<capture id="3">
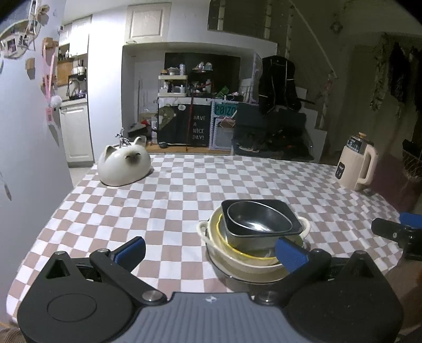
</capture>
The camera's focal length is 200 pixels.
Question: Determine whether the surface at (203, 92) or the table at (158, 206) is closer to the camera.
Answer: table at (158, 206)

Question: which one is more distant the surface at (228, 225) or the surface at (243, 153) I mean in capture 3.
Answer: surface at (243, 153)

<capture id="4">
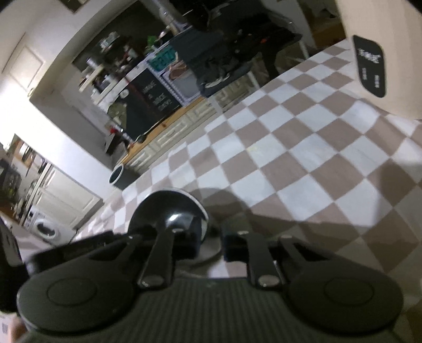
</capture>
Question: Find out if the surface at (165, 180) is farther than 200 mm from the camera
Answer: yep

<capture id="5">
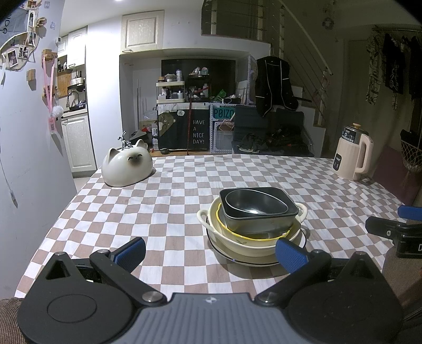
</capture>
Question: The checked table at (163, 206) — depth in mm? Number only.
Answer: 493

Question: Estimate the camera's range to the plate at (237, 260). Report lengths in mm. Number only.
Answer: 316

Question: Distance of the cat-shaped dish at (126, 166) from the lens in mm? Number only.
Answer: 559

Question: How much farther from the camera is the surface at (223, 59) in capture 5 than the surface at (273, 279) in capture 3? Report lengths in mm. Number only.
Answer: 1797

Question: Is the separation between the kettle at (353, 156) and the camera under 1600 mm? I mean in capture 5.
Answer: yep

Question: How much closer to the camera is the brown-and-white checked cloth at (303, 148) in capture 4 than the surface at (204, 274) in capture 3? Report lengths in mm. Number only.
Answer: 135

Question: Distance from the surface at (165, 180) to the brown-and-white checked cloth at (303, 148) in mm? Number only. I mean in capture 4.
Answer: 208

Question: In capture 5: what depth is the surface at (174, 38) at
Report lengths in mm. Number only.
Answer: 1596

